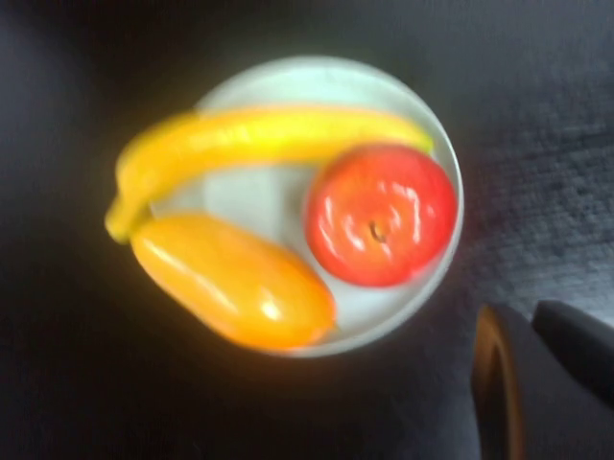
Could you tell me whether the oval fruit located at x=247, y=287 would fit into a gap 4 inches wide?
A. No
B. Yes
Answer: B
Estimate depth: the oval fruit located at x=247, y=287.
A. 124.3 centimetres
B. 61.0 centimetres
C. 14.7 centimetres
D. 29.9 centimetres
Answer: D
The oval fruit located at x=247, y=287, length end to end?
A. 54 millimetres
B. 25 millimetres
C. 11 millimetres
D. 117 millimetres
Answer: D
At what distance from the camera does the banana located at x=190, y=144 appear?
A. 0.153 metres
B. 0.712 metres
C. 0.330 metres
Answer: C
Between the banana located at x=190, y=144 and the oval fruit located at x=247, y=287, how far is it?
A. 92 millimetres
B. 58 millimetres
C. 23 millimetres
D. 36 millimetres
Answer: A
